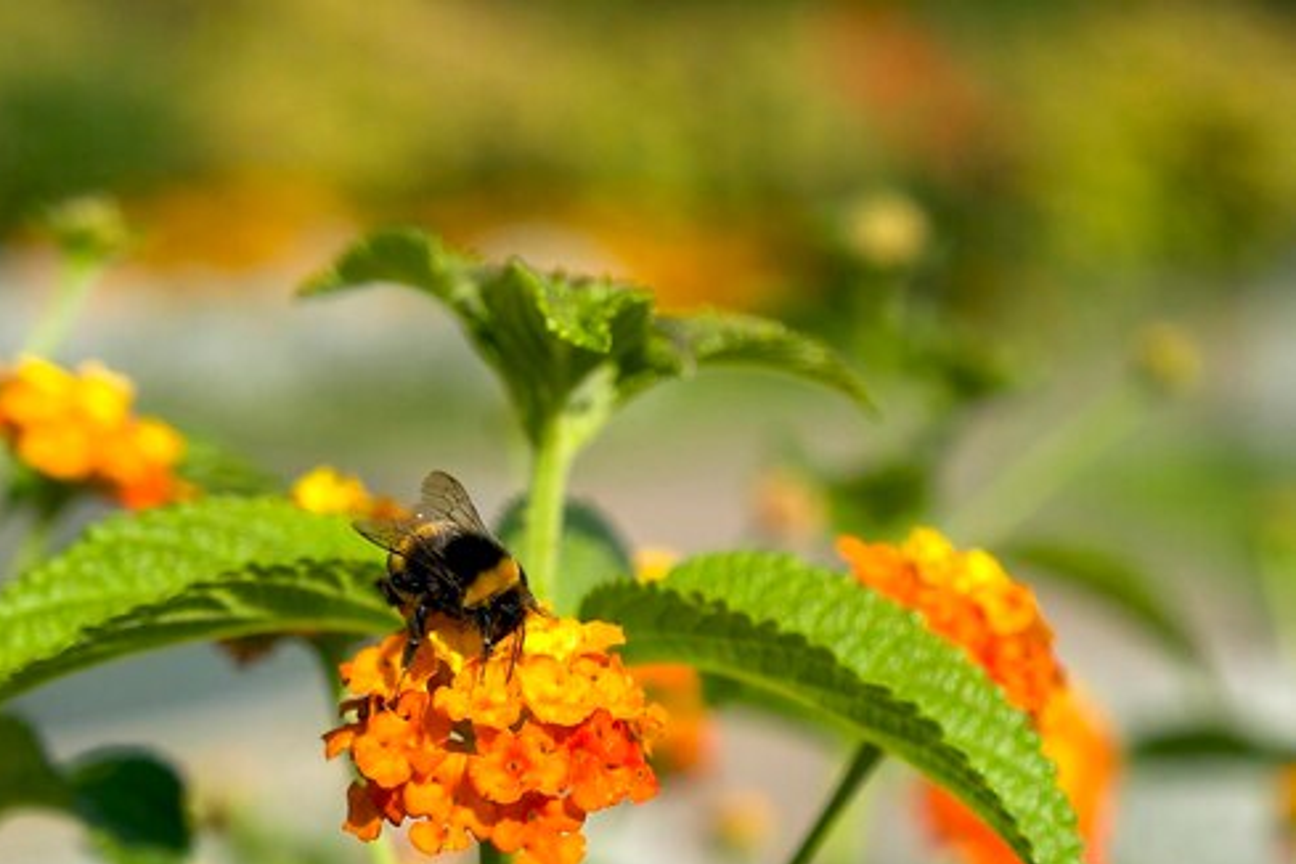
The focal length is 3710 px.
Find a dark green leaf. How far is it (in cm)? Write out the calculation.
Pixel: (865, 690)
Edges: (610, 584), (1082, 849)
Size in the image = √((1082 - 610)² + (849 - 584)²) = 541 px
True size ≈ 4.7 cm
Depth = focal length · true size / size in the image = 3710 · 4.7 / 541 = 32.2 cm
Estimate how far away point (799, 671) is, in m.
0.323
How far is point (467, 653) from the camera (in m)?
0.317
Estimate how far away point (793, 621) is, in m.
0.326
